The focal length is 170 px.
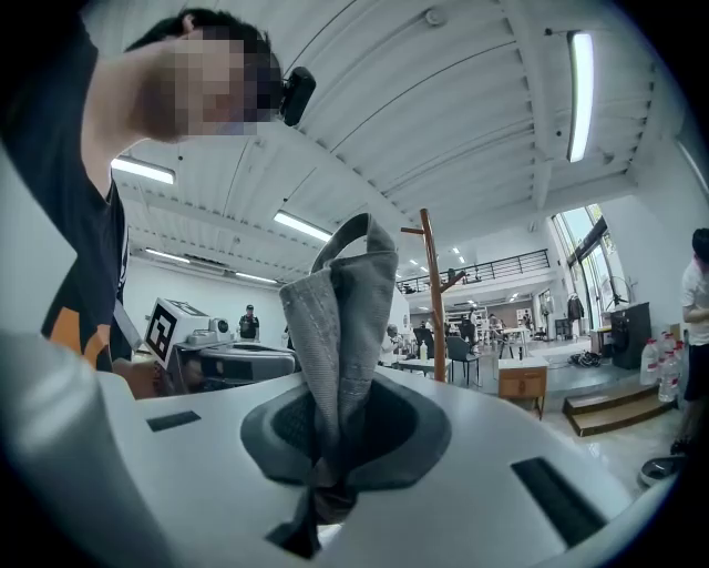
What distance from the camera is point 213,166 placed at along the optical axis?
1361 mm

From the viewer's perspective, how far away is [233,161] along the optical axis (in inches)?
53.59

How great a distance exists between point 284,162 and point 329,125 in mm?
637

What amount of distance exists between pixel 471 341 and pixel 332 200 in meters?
5.109

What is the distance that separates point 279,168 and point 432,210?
7.021ft

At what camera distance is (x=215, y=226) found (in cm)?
225.6

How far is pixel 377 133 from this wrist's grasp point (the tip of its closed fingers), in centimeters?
180.8

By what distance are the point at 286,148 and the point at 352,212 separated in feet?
4.293

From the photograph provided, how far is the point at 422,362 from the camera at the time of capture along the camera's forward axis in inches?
93.91

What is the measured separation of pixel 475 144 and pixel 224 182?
9.470 ft

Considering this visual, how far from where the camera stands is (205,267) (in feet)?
11.945

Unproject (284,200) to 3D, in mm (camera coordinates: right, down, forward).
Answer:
(-940, -1081, 2080)

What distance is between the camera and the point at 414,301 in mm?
6179

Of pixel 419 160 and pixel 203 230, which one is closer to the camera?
pixel 419 160

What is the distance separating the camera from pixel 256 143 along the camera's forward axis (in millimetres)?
1229

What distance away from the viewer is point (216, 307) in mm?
3851

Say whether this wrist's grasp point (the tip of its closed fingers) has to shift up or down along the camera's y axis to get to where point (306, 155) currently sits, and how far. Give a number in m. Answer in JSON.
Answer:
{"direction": "up", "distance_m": 1.247}

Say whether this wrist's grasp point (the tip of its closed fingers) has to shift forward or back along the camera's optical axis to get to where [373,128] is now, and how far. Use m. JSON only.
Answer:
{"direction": "forward", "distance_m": 1.083}

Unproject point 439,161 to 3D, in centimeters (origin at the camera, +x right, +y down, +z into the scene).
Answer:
(93.4, -126.6, 146.2)

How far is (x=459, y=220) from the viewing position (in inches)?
95.65

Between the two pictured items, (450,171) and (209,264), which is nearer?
(450,171)

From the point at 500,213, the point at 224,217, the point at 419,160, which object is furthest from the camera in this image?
the point at 224,217

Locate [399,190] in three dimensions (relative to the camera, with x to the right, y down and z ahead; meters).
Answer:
(0.597, -1.130, 1.943)

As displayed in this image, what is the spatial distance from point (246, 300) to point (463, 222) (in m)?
5.688

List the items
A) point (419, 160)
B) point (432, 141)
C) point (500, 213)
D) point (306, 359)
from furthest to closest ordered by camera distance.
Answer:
1. point (500, 213)
2. point (419, 160)
3. point (432, 141)
4. point (306, 359)

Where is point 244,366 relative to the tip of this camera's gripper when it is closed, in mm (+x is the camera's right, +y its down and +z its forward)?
(-104, 37, 35)

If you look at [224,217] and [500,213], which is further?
[224,217]
